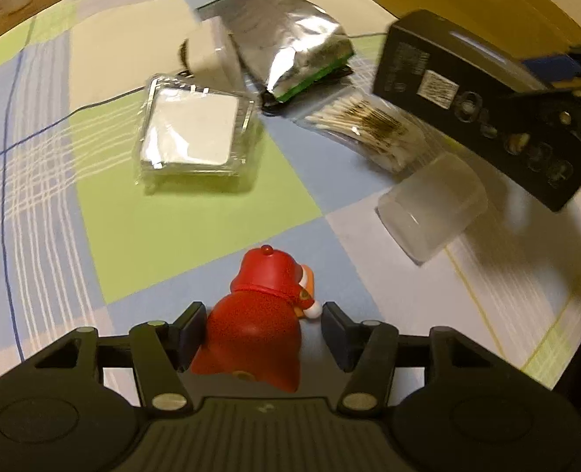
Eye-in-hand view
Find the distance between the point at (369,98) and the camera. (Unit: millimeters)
268 millimeters
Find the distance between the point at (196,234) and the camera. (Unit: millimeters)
196 millimeters
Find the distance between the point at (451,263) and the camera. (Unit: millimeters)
211 millimeters
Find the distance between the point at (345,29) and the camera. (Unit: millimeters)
315 millimeters
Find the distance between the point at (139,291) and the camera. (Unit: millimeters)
176 millimeters
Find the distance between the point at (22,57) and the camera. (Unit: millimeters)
242 millimeters
